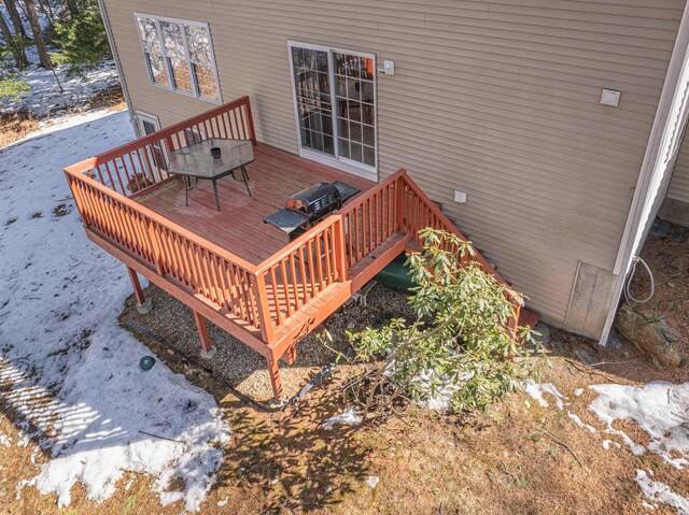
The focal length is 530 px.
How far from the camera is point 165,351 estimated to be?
7.58m

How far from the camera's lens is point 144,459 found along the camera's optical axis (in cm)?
615

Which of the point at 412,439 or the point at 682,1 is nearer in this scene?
the point at 682,1

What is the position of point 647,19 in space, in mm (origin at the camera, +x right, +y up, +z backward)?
(2749, 2158, -4793)

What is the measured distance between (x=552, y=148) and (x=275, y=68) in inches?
180

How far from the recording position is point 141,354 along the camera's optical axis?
7.55 meters

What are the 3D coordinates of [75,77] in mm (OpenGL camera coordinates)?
(-9794, 6556, -19266)

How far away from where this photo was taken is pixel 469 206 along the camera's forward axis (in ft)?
23.3

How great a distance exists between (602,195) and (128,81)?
10.0 meters

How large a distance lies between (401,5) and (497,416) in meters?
4.99

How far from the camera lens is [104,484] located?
598 cm

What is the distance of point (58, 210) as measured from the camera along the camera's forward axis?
11492mm

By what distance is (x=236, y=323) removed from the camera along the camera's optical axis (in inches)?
229

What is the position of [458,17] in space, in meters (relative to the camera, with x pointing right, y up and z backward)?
(1.29, 2.73, -6.00)

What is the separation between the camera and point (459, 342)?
740 cm

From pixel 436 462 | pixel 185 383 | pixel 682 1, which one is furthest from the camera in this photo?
pixel 185 383

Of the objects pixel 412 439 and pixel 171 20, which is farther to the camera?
pixel 171 20

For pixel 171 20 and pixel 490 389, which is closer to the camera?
pixel 490 389

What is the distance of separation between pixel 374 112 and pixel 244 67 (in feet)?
9.13

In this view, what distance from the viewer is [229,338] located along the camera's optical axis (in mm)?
7664

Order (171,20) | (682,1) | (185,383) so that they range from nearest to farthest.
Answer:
(682,1) → (185,383) → (171,20)

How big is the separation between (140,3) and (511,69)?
7495mm

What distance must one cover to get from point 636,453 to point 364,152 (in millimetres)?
5214
